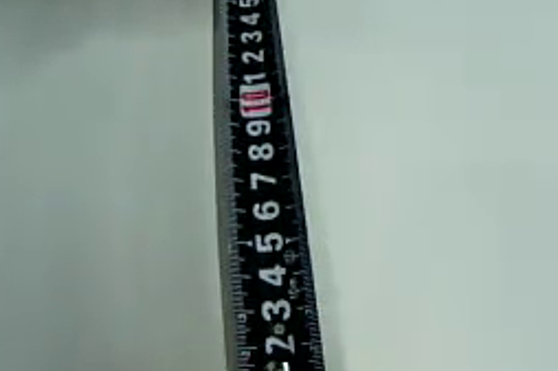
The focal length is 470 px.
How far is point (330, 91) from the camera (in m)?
0.172
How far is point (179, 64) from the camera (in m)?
0.179
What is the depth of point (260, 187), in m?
0.143
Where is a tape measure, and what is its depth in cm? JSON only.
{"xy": [271, 304], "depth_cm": 12.5}
